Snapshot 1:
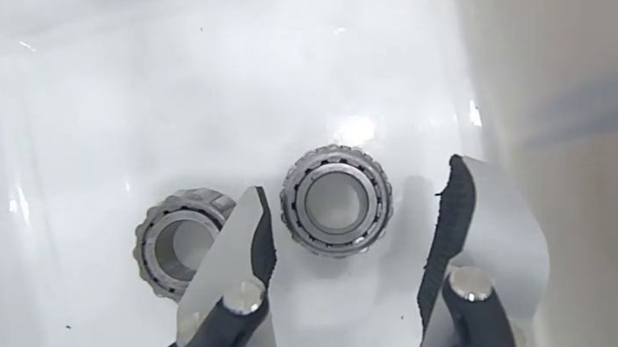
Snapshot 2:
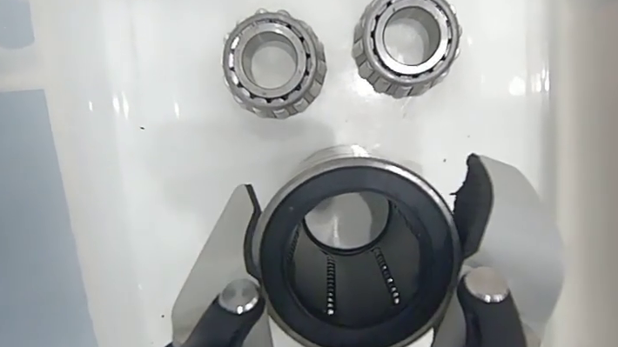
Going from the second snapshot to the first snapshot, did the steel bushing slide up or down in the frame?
down

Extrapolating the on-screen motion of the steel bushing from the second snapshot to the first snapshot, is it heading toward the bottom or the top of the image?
the bottom

